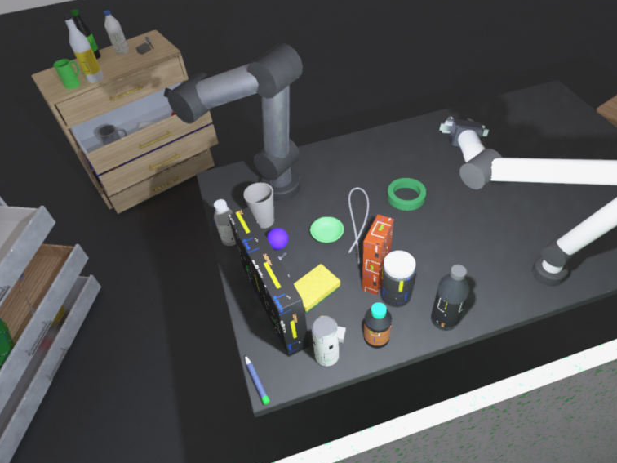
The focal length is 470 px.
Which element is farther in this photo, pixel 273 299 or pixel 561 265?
pixel 561 265

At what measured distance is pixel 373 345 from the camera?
1046 mm

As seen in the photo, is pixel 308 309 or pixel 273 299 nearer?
pixel 273 299

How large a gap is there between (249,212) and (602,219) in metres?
0.73

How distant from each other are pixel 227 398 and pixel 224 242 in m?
0.92

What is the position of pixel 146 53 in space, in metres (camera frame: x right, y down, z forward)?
(-0.809, -0.889, 2.371)

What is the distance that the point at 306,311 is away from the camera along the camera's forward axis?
1.12m

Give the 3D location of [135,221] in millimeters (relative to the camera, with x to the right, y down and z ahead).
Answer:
(-952, -54, 2597)

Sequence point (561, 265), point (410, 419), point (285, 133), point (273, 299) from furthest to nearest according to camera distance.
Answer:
point (285, 133) → point (561, 265) → point (273, 299) → point (410, 419)

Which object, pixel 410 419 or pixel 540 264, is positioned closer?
pixel 410 419

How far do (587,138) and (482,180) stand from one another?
2.679 feet

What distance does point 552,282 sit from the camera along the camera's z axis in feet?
3.65

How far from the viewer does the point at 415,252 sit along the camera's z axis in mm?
1221

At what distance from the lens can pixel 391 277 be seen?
103.9cm

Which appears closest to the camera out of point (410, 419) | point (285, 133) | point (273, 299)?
point (410, 419)

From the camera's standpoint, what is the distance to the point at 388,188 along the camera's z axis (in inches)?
53.00

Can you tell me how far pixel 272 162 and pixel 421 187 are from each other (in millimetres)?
427

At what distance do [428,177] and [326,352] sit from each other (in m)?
0.67

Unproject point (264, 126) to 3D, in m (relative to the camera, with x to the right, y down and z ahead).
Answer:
(-0.111, -0.266, 1.206)

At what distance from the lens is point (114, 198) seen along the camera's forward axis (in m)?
2.55

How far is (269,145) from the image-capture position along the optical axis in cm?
124.5

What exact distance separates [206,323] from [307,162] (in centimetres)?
103.1

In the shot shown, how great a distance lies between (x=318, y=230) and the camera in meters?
1.29
